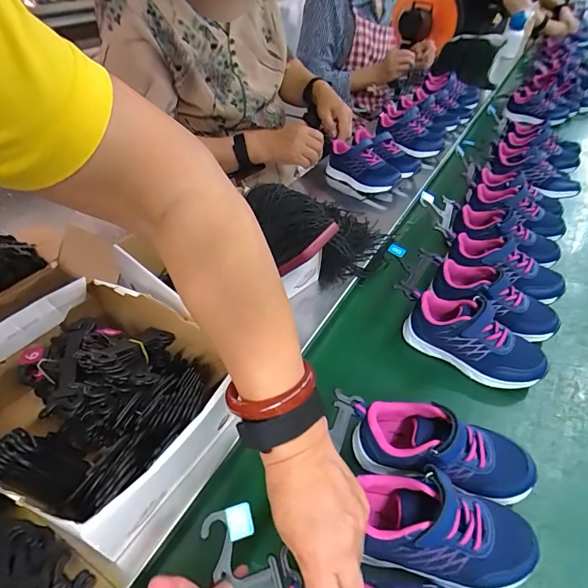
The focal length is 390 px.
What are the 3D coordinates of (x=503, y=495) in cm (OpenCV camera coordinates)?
(19.9, 19.2, 37.3)

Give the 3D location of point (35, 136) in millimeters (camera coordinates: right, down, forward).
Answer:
(-120, -73, 182)

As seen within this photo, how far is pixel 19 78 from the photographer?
171mm

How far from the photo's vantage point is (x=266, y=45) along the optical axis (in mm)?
840

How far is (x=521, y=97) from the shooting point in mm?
1148

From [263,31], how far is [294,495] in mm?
889

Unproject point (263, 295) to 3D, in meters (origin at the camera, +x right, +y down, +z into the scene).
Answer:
(-0.020, 0.001, 0.258)

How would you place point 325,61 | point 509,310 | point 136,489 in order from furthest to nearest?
point 325,61
point 509,310
point 136,489

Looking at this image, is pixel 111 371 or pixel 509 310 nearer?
pixel 111 371

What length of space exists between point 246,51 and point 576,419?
2.853 feet

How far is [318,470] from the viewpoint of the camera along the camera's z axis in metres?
0.285

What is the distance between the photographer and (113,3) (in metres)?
0.655

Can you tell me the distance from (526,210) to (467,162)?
14.2cm

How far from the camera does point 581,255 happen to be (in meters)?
0.685

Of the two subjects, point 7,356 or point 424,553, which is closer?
point 424,553

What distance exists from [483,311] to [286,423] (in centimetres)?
31.9

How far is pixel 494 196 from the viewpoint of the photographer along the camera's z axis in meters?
0.721

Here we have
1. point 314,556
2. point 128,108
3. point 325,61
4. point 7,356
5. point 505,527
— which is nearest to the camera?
point 128,108

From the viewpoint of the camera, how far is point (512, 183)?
0.725m

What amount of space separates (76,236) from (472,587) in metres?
1.456

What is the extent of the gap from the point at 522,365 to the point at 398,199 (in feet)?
1.527

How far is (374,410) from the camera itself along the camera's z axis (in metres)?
0.390

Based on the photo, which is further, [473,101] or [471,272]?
[473,101]
